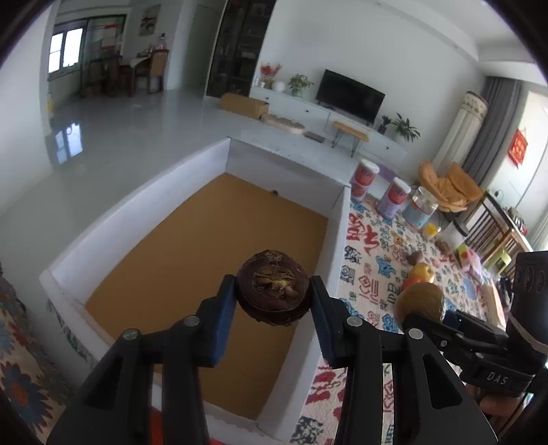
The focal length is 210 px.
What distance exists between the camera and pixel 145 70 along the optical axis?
249.5 centimetres

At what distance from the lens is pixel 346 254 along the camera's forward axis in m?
0.43

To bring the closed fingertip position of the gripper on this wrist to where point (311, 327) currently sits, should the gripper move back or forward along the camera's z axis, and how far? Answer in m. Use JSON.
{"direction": "forward", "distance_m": 0.087}

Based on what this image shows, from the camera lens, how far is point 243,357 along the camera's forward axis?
0.24 m

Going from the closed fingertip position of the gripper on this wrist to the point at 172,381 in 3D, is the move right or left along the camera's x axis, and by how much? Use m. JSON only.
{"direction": "left", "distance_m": 0.028}

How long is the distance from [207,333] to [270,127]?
2.72 m

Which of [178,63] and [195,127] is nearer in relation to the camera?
[195,127]

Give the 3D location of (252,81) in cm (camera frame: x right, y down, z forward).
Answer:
(-27.3, -208.6, 251.0)

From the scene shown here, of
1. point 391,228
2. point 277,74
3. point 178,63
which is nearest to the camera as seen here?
point 391,228

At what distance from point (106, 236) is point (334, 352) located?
0.29 metres

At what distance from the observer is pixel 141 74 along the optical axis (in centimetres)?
251.3

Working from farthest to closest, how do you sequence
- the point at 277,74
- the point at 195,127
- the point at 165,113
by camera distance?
1. the point at 277,74
2. the point at 165,113
3. the point at 195,127

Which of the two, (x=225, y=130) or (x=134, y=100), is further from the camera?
(x=134, y=100)

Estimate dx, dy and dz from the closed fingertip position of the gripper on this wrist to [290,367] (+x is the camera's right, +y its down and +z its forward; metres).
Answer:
(0.022, 0.126, 0.072)

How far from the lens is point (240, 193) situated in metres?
0.48

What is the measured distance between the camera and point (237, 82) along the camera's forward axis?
2596mm

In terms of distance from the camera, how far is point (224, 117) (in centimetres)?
240.6

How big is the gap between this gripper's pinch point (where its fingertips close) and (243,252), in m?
0.24

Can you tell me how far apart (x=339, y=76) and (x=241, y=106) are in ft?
4.60

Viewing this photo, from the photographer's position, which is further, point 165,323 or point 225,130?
point 225,130

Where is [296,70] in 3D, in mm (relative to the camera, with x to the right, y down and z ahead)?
(349, -2164, 2340)

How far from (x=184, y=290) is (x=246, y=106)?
2775 mm

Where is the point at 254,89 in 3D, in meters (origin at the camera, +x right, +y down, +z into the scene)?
(-0.233, -1.962, 2.574)

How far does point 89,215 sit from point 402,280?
4.912ft

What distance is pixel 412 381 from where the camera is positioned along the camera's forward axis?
42mm

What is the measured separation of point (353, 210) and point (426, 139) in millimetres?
2793

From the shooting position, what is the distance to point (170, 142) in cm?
168.7
